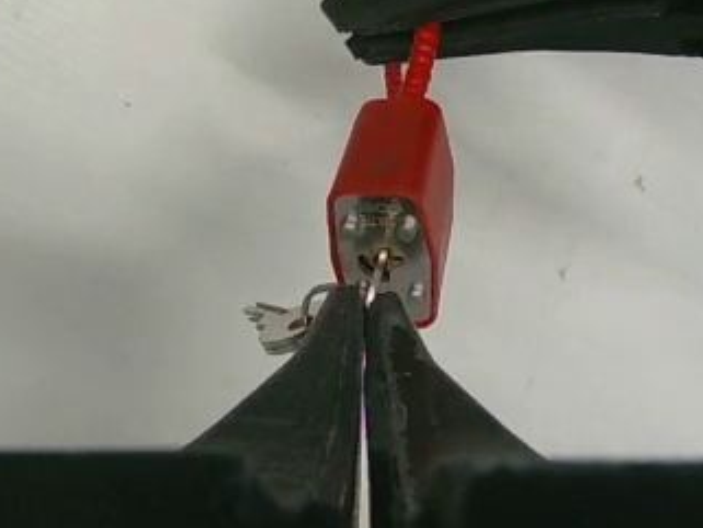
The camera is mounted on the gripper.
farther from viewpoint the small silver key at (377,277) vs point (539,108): point (539,108)
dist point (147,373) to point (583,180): 0.198 m
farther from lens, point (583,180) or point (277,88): point (583,180)
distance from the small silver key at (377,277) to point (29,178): 0.129 m
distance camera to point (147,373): 0.262 m
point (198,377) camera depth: 0.271 m
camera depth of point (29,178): 0.240 m
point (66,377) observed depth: 0.249 m
